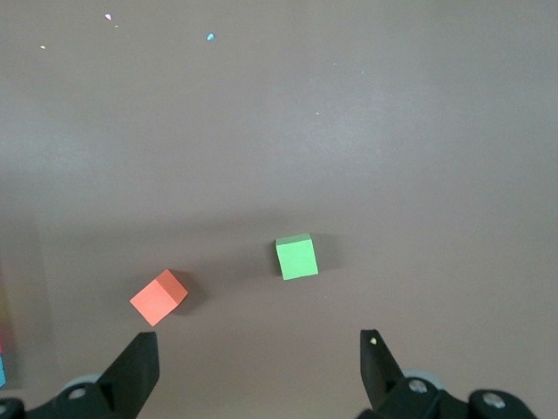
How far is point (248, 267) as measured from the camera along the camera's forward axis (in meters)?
0.629

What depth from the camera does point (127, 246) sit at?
631 mm

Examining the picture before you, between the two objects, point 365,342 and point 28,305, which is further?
point 28,305

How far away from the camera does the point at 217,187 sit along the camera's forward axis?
2.012ft

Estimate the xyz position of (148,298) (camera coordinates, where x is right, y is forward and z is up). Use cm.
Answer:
(-21.9, 58.0, -14.9)

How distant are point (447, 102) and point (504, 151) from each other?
5.16 inches

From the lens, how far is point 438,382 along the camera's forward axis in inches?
25.36

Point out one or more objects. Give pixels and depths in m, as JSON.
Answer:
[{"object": "orange block", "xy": [159, 297], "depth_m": 0.579}, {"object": "green cube", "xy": [297, 257], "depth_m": 0.564}]

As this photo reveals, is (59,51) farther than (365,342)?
Yes

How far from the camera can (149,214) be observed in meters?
0.623

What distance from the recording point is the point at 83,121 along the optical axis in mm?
606

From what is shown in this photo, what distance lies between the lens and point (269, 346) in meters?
0.646

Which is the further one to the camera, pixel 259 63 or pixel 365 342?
pixel 259 63

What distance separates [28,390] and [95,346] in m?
0.164

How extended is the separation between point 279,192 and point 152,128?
0.247 metres

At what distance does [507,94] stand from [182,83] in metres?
0.556

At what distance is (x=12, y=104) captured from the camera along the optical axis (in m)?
0.606

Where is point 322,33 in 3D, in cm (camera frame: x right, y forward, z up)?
(7.3, 57.5, 29.6)
